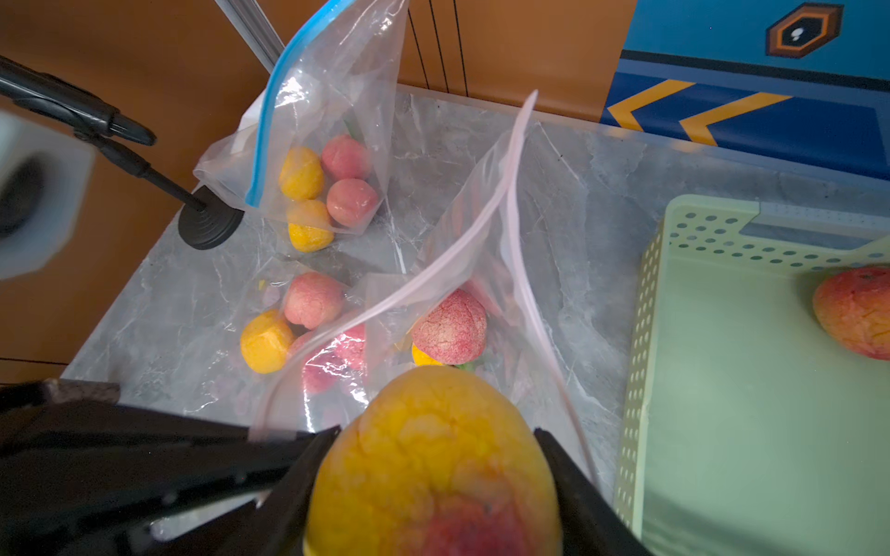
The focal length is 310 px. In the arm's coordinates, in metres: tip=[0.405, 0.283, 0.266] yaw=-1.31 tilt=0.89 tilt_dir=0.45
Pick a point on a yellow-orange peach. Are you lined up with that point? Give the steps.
Yellow-orange peach: at (434, 472)
Spot straight below the gripper: (437, 449)
Error right in the picture ≈ 0.006 m
Error up in the picture ≈ -0.002 m
Picture right, in the arm's axes = (cos(yaw), sin(yaw)) = (cos(-1.31), sin(-1.31)) = (0.258, -0.966)
Picture up, in the arm's axes = (-sin(yaw), cos(yaw)) = (0.966, 0.258)
Move = error right × picture right + error up × picture up = 0.006 × (0.258, -0.966) + (-0.002) × (0.966, 0.258) = (0.000, -0.006) m
Goal = tip + move = (0.405, 0.283) + (0.000, -0.006) = (0.405, 0.277) m
Length of the move = √(0.000² + (-0.006)²) = 0.006 m
Lined up (within 0.02 m)? 0.006 < 0.02, so yes
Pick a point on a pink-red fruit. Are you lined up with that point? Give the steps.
Pink-red fruit: at (451, 327)
Spot straight below the gripper: (437, 449)
Error right in the picture ≈ -0.019 m, ignoring height (the point only appears right of the landing spot because of the viewpoint)
Error up in the picture ≈ 0.067 m
Picture right, in the arm's axes = (cos(yaw), sin(yaw)) = (cos(-1.31), sin(-1.31)) = (0.258, -0.966)
Picture up, in the arm's axes = (-sin(yaw), cos(yaw)) = (0.966, 0.258)
Move = error right × picture right + error up × picture up = -0.019 × (0.258, -0.966) + 0.067 × (0.966, 0.258) = (0.060, 0.036) m
Goal = tip + move = (0.405, 0.283) + (0.060, 0.036) = (0.465, 0.319) m
Length of the move = √(0.060² + 0.036²) = 0.070 m
Lined up (within 0.02 m)? 0.070 ≥ 0.02, so no
